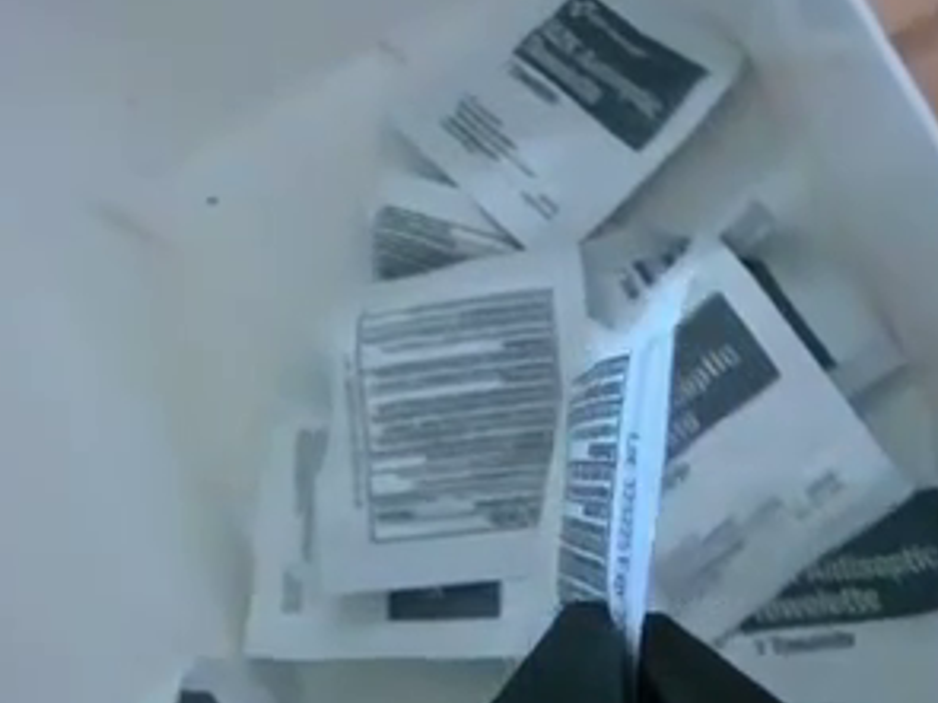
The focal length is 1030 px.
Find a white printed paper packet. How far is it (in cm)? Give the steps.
Location: (434, 227)
Edge pixels: (372, 229), (482, 210)
Size in the image = sqrt((482 - 372)^2 + (229 - 210)^2) = 112 px
Real size: about 2.1 cm
Depth = focal length * real size / size in the image = 1030 * 2.1 / 112 = 19.3 cm
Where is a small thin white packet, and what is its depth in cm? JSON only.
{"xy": [567, 112], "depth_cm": 19.2}
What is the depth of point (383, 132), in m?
0.204
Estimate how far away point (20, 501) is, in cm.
14.3
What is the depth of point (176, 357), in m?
0.201
